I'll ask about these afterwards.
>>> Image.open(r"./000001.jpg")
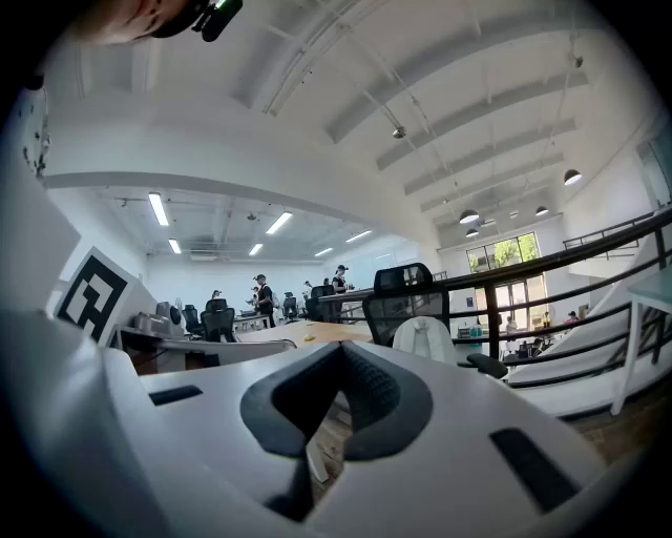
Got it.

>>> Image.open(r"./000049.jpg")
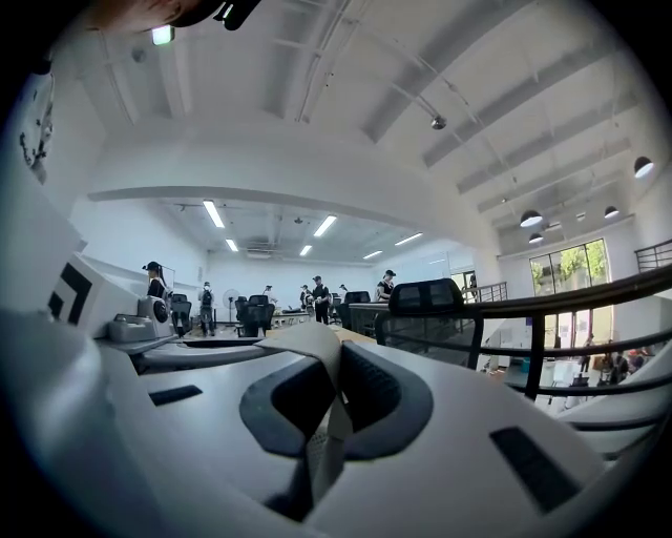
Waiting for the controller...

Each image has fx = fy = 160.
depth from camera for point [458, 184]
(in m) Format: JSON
{"answer_m": 3.30}
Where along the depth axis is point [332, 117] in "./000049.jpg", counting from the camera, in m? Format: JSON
{"answer_m": 1.80}
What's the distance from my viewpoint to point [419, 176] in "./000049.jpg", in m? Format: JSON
{"answer_m": 2.75}
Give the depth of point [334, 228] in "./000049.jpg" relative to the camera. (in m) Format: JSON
{"answer_m": 4.81}
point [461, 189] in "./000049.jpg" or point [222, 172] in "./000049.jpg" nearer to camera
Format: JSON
{"answer": "point [222, 172] in \"./000049.jpg\""}
